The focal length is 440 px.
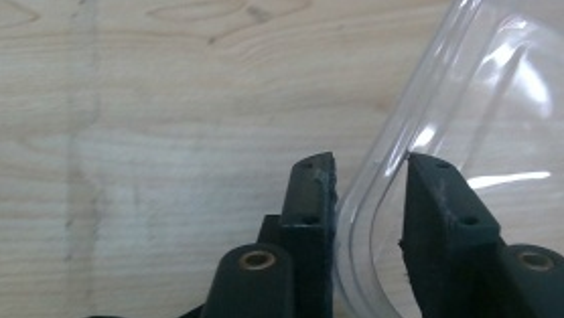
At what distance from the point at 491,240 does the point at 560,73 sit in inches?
5.14

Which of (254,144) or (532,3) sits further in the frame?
(532,3)

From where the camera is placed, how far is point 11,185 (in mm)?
145

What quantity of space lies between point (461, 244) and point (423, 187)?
0.065ft

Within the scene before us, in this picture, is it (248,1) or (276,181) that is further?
(248,1)

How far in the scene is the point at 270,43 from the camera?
0.169 metres

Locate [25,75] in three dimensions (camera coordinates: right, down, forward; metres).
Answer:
(-0.087, -0.028, 0.162)

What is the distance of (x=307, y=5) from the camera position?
178 mm

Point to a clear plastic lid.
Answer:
(548,136)

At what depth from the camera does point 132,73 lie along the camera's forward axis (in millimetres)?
163

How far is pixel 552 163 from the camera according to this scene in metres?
0.150

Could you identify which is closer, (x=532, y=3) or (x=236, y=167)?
(x=236, y=167)

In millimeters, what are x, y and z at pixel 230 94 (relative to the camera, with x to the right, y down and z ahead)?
(-18, -23, 160)

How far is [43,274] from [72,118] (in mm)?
52

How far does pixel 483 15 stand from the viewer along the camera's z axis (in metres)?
0.178

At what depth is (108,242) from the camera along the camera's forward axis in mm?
138

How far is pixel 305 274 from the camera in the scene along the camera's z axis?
0.077m

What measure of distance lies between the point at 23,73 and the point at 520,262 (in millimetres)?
165
